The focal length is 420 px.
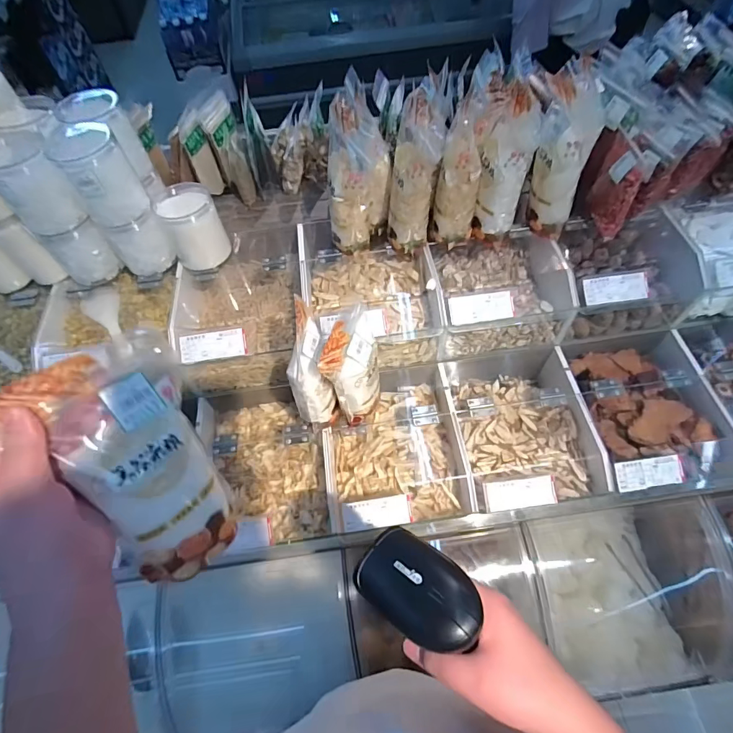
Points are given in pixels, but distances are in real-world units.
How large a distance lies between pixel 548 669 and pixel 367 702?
15.9 centimetres

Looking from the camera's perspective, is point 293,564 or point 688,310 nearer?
point 688,310

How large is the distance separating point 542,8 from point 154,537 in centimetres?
239.1

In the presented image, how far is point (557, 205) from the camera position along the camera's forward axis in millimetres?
605

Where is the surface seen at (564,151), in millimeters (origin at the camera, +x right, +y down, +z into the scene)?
(254, -277, 541)

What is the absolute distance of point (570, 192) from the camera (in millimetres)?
597

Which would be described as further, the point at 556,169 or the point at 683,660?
the point at 683,660

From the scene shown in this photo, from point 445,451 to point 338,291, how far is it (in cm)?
31.2

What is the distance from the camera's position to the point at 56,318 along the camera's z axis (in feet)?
2.16

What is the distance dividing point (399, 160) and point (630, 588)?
2.875ft

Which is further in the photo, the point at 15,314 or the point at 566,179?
the point at 15,314

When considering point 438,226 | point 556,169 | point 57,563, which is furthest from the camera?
point 438,226

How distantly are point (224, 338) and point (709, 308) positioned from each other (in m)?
0.75

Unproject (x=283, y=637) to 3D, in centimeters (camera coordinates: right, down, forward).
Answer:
(-15.5, 50.2, 78.0)

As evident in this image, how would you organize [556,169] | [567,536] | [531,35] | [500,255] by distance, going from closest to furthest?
[556,169], [500,255], [567,536], [531,35]

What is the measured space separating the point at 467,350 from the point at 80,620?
0.57 m

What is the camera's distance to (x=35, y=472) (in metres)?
0.26

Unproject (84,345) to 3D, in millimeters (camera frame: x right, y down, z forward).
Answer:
(-444, -33, 662)

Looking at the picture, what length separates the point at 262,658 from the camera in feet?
2.48

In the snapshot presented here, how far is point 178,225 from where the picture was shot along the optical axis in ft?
2.02

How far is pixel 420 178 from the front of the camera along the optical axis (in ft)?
1.80

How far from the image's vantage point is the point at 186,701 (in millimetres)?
681

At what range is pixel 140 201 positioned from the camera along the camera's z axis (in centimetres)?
59.7
